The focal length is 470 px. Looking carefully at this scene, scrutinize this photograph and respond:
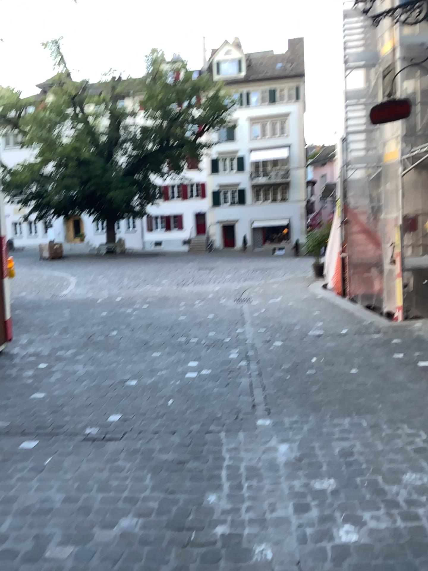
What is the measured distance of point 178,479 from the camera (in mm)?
2535

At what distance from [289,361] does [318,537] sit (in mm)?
2744

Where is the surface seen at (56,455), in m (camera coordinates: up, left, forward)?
(-1.07, 0.96, 2.89)

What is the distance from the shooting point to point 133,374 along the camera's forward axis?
14.1ft

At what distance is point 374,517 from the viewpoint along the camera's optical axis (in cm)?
213

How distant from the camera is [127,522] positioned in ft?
7.13

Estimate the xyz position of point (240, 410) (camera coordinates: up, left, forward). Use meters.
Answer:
(-0.97, -0.20, 3.50)

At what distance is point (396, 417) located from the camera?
129 inches

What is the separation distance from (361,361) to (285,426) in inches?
71.3

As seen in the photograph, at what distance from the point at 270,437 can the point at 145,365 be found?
1.82 m

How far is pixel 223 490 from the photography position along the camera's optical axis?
94.6 inches

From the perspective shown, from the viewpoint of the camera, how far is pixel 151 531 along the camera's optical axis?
211 cm

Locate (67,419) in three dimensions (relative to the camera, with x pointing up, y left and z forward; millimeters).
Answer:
(-1019, 1063, 3445)

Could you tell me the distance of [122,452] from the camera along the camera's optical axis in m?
2.88

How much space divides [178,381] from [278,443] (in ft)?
4.60

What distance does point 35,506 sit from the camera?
2.33 meters
